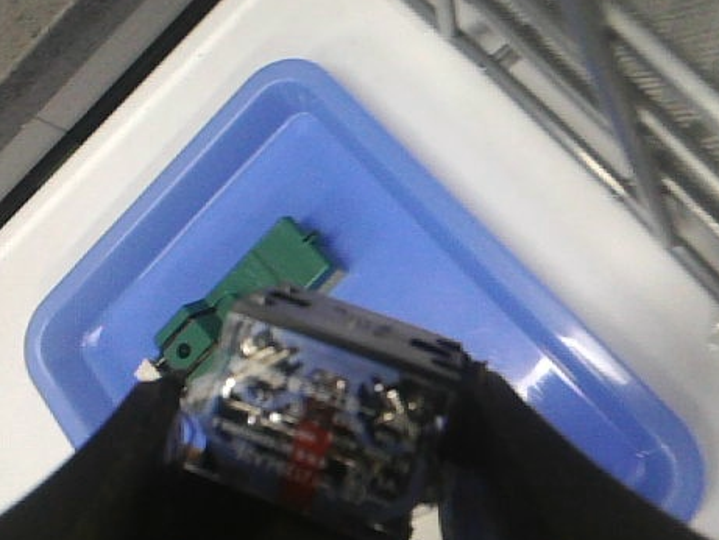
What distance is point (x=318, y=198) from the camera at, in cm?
Estimated at 45.5 cm.
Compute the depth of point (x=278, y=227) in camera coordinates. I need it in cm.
It's 42.9 cm away.
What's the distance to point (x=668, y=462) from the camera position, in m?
I'd say 0.356 m.
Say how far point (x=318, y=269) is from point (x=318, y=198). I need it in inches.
Roughly 2.2 in.
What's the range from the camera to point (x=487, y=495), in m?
I'd estimate 0.100 m.
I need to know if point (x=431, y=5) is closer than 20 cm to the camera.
no
